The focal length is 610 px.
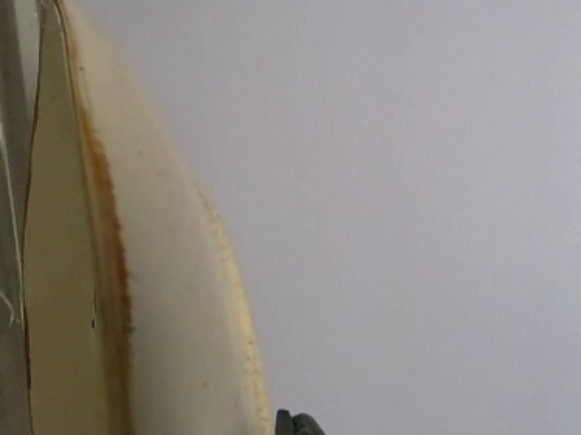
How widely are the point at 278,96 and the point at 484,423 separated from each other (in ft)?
1.004

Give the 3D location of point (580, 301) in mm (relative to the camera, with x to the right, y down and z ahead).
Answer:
(207, 61, 461)

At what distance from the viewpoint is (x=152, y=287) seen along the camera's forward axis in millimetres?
69

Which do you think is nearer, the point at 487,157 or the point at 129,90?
the point at 129,90

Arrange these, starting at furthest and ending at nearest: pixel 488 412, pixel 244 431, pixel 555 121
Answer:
pixel 488 412, pixel 555 121, pixel 244 431

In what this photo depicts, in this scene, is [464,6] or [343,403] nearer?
[464,6]

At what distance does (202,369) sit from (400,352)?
0.446m

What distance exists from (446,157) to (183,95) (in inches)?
8.77

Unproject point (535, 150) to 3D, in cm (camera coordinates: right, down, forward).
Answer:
(17.4, -4.8, 45.7)

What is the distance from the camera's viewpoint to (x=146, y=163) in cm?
7.9

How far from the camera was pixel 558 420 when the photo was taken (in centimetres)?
47.4

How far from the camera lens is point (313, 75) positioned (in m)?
0.491

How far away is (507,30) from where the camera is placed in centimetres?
45.3

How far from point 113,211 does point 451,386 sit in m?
0.467

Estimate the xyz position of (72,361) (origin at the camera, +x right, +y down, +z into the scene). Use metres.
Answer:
(-0.060, 0.039, 0.158)

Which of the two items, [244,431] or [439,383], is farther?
[439,383]

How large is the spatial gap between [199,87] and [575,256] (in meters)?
0.320

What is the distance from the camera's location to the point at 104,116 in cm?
7.8

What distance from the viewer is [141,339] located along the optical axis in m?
0.065

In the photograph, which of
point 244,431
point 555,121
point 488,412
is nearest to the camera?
point 244,431

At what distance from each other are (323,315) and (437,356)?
3.75 inches

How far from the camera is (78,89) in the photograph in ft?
0.252

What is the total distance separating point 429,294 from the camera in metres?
0.487
